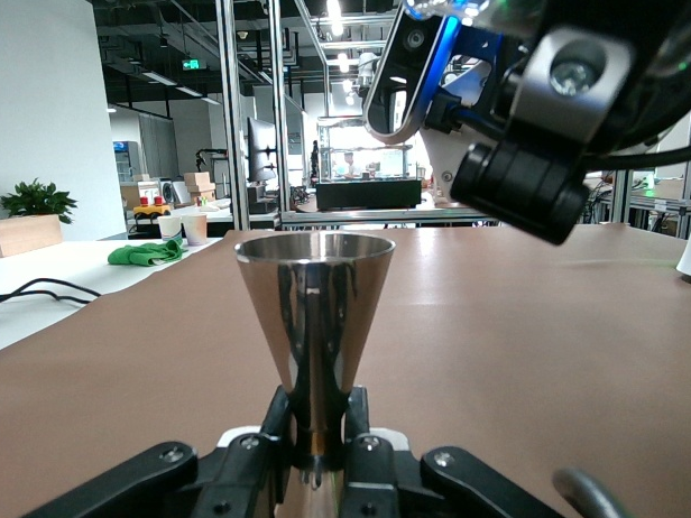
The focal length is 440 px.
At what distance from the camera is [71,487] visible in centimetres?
28.1

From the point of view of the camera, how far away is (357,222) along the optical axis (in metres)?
1.871

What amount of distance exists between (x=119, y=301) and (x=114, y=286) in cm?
15.4

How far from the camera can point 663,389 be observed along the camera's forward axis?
36.9cm

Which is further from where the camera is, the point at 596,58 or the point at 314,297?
the point at 596,58

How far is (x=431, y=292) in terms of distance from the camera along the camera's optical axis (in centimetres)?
68.2

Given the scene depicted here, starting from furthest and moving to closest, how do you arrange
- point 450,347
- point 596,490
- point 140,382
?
point 450,347 → point 140,382 → point 596,490

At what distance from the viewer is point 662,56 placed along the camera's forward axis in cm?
13.7

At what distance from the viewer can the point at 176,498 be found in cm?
10.6

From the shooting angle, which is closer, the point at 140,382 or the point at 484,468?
the point at 484,468

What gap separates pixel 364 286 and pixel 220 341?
0.431m

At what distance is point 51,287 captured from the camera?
2.594 feet

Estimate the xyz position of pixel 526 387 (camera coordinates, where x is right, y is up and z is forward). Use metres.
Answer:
(0.161, -0.114, 0.383)

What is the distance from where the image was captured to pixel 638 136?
0.473 feet

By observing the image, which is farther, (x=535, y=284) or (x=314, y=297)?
(x=535, y=284)

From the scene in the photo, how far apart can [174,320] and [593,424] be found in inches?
19.78

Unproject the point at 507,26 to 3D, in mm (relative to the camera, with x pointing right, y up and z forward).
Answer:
(53, 76, 141)

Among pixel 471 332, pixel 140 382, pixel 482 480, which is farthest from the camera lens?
pixel 471 332

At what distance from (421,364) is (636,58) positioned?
34.3 cm

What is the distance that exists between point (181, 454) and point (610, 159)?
170 millimetres

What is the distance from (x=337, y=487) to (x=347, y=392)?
0.037 m

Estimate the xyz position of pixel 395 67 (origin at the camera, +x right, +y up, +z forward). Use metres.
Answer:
(0.025, 0.095, 0.216)

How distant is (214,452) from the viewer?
12.2cm
